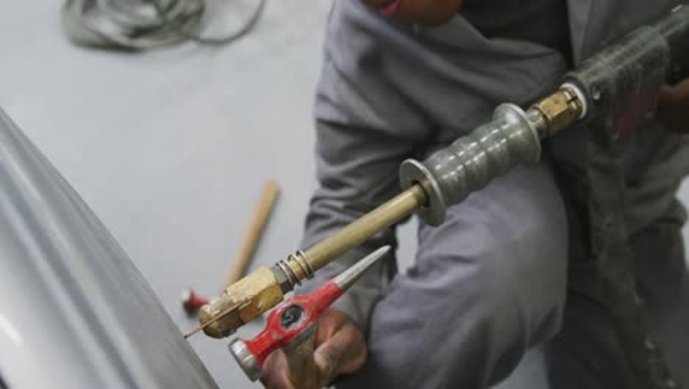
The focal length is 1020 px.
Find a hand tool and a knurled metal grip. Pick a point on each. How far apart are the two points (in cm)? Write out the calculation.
Hand tool: pixel (245, 248), depth ≈ 166.4 cm
Knurled metal grip: pixel (473, 161), depth ≈ 87.4 cm
Offset across the image ≈ 29.6 cm
Depth offset = 166.4 - 87.4 = 79.0 cm
Distance = sqrt(offset across the image^2 + depth offset^2) = sqrt(29.6^2 + 79.0^2) = 84.4 cm
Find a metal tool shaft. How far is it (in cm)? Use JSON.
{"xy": [361, 230], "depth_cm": 82.0}
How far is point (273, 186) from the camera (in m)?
1.780
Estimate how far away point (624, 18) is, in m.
1.106
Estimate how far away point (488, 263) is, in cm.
109.3
